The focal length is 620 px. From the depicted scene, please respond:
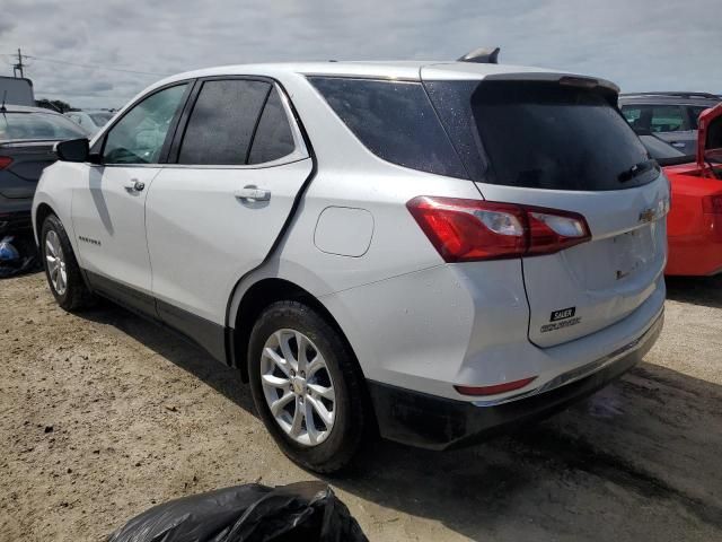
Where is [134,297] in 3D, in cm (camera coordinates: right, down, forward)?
(-137, 16, 374)

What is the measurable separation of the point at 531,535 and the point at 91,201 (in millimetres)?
3268

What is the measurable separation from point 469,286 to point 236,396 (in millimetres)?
1958

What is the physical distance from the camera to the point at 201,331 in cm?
316

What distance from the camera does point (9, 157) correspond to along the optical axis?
6.11 meters

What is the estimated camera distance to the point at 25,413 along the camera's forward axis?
333cm

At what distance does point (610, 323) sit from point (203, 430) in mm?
2023

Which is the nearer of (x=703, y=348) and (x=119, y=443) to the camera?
(x=119, y=443)

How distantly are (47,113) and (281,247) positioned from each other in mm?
6377

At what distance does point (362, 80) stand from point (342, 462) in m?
1.58

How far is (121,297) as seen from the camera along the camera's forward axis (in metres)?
3.93

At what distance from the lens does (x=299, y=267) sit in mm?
2465

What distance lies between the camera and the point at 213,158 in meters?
3.08

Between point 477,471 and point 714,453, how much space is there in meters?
1.14

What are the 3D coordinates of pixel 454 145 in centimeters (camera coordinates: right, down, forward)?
(33, -44, 216)

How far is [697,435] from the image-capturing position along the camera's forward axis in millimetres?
3049

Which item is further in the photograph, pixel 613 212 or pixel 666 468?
pixel 666 468

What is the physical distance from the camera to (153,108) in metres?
3.71

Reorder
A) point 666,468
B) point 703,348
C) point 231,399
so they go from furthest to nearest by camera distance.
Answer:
1. point 703,348
2. point 231,399
3. point 666,468

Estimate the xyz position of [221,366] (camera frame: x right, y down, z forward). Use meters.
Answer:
(-0.89, 0.61, 3.96)

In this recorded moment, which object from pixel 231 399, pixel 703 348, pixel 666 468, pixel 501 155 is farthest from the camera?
pixel 703 348

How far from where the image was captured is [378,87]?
2.45 m

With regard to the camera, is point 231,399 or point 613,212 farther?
point 231,399
